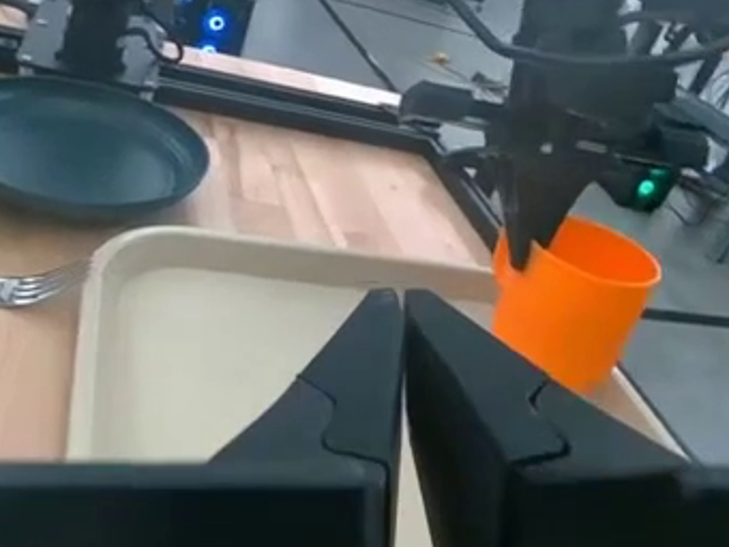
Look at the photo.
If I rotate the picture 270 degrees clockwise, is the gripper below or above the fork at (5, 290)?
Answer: Above.
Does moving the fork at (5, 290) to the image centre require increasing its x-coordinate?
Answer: Yes.
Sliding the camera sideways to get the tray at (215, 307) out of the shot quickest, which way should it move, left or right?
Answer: Right.
